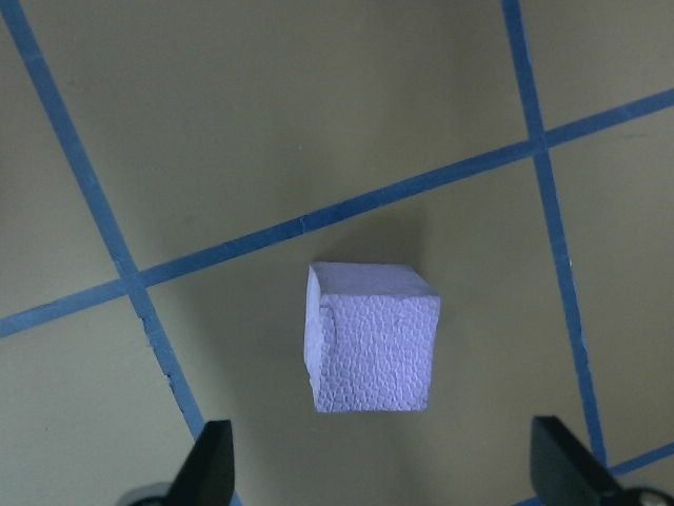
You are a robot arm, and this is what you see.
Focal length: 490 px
* **purple block pixel:** (371, 337)
